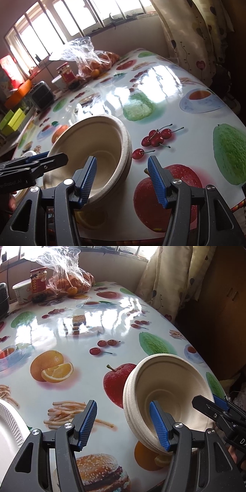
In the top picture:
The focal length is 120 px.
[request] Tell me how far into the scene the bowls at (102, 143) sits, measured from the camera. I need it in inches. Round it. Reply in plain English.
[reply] Measured from the camera, the bowls at (102, 143) is 7 inches away.
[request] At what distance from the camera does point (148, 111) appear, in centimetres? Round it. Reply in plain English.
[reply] Point (148, 111) sits 22 centimetres from the camera.
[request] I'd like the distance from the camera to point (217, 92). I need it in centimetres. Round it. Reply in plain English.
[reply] The camera sees point (217, 92) at a depth of 49 centimetres.
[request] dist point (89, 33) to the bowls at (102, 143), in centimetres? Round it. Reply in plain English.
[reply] The estimated distance from the bowls at (102, 143) to point (89, 33) is 76 centimetres.
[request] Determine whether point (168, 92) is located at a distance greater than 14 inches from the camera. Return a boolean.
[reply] False
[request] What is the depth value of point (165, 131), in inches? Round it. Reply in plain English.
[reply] The distance between the lens and point (165, 131) is 7 inches.
